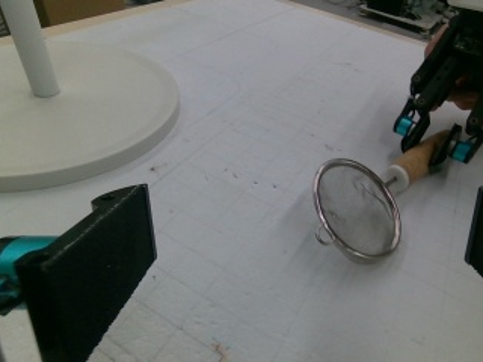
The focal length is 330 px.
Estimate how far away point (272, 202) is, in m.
0.23
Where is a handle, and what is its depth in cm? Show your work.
Location: (408, 169)
Opposite edges: (411, 148), (427, 171)
Span in the image = sqrt((427 - 411)^2 + (171 - 148)^2) = 28 px
Actual span: about 2.3 cm
Depth = focal length * actual span / span in the image = 330 * 2.3 / 28 = 27.1 cm
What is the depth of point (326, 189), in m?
0.23
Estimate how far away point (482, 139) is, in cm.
26.0
